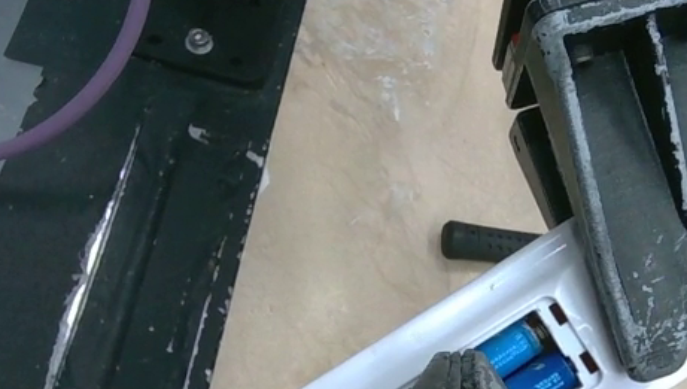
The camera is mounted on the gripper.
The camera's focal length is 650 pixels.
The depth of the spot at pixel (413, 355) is 6 in.
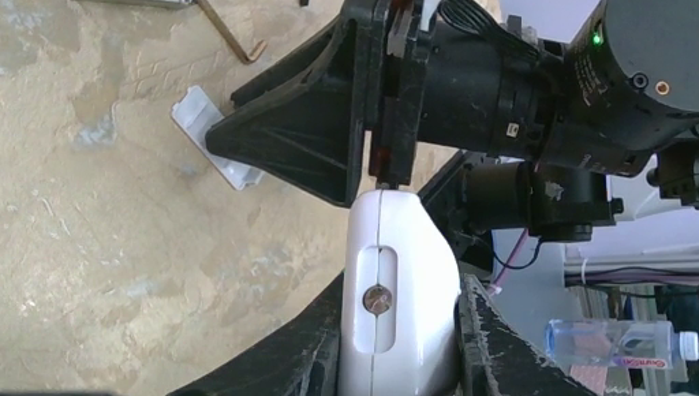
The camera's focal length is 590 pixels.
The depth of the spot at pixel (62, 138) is 10 in.
